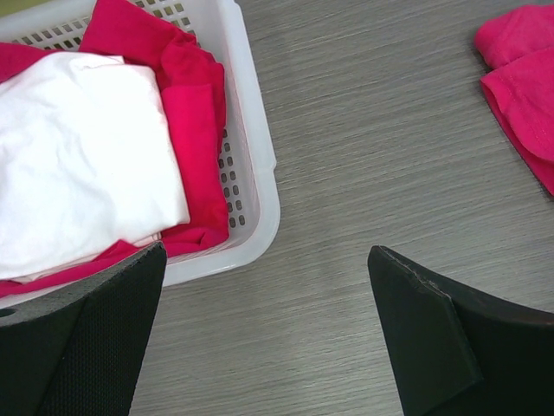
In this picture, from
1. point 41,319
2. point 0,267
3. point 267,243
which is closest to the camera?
point 41,319

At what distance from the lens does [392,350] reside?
0.123 m

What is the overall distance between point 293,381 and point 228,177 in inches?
7.94

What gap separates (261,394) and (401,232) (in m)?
0.194

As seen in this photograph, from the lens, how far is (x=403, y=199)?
321mm

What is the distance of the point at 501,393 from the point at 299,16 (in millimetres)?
400

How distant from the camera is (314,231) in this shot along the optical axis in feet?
1.072

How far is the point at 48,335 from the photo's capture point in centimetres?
7.0

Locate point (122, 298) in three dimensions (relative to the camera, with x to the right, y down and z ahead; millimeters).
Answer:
(-49, 28, 106)

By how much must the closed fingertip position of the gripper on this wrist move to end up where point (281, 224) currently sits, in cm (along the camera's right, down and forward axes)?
(0.7, -0.4, 18.4)

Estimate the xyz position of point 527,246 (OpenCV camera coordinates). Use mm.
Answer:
(221, 32, 297)

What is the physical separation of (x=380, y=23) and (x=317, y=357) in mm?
345

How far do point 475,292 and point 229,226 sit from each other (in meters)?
0.261

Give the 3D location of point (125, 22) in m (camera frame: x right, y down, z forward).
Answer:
(-0.136, -0.167, 0.300)

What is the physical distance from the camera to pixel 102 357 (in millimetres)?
93

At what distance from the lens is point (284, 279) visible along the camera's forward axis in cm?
32.2

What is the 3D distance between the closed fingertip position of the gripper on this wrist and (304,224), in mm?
183

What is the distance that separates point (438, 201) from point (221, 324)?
23.5 centimetres

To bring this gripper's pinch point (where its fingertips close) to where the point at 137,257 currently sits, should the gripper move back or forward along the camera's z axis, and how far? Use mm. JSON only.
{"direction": "back", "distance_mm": 25}

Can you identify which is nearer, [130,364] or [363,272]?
[130,364]

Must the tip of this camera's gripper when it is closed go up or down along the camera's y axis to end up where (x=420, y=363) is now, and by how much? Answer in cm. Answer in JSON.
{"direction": "down", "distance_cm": 2.8}

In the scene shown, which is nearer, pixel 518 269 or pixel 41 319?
pixel 41 319

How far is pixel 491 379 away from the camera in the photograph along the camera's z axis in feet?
0.228

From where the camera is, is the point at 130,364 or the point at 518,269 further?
the point at 518,269

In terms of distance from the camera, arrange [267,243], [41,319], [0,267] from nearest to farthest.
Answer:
[41,319] < [267,243] < [0,267]

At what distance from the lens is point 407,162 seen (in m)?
0.327

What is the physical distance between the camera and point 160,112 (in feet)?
1.025
